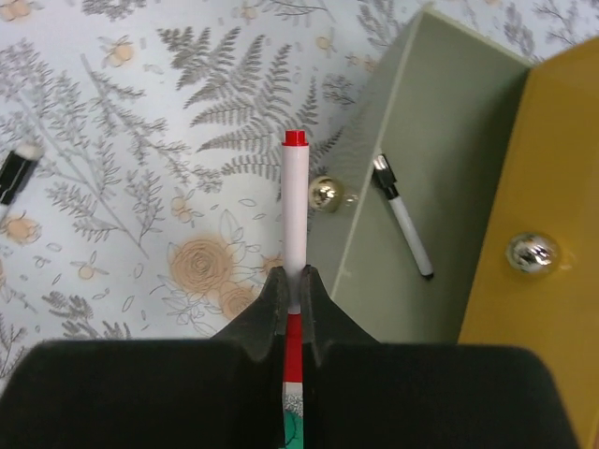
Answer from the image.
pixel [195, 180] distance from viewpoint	26.1 cm
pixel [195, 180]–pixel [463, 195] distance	20.1 cm
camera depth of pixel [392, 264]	28.2 cm
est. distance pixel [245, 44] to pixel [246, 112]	4.7 cm
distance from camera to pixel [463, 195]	28.1 cm
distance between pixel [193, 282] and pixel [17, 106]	15.8 cm
